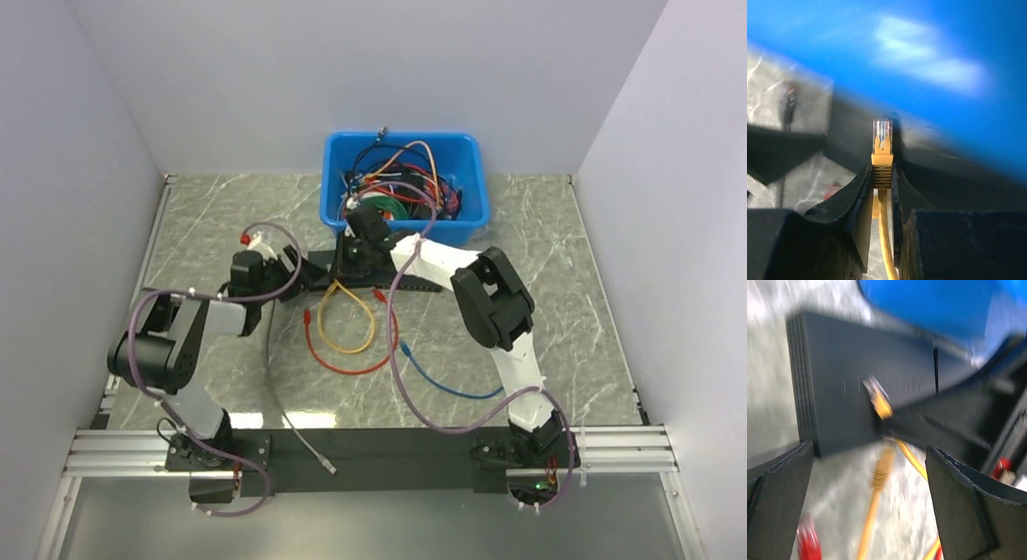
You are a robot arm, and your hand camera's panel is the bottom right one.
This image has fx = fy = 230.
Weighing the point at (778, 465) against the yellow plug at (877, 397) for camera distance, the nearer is the point at (778, 465).
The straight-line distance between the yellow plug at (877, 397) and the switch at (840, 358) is 41 mm.
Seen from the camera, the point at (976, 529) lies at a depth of 73 mm.
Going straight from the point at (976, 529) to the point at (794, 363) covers 141 mm.
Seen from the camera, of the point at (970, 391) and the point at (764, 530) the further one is the point at (970, 391).
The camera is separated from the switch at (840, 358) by 161 mm.
